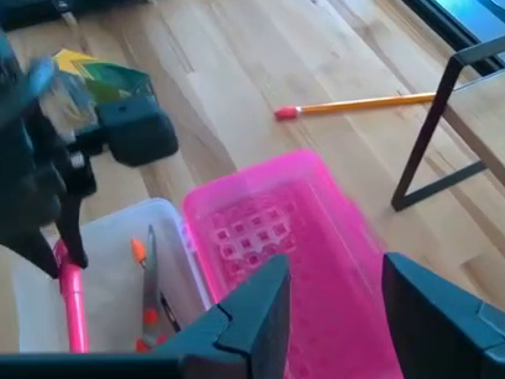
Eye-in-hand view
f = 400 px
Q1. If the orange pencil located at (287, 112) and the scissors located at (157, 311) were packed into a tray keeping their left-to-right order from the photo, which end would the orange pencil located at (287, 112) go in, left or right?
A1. right

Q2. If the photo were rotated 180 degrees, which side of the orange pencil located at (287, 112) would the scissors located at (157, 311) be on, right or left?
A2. right

